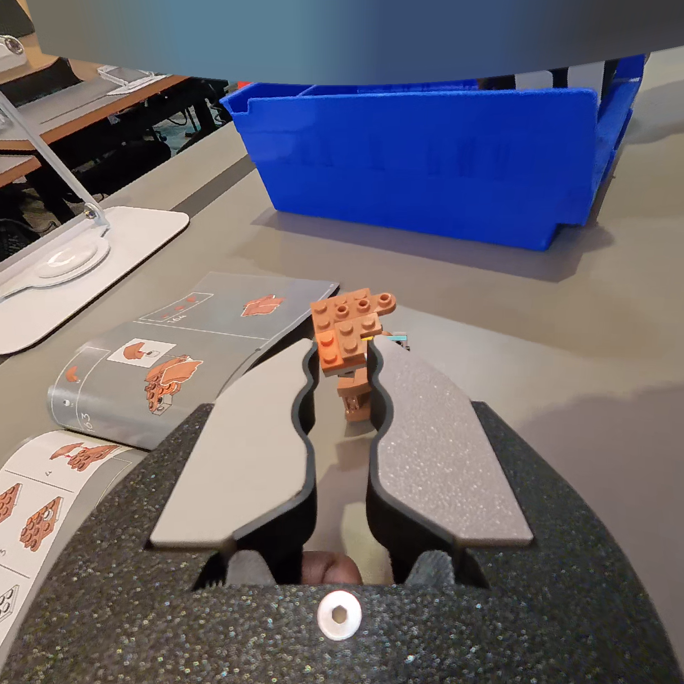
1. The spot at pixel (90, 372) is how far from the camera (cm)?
21.1
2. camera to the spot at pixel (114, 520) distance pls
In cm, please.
6.4
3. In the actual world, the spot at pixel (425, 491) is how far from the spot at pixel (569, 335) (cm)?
19.1
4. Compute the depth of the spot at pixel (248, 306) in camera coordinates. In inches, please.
10.6
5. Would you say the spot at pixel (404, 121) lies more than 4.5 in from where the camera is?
yes
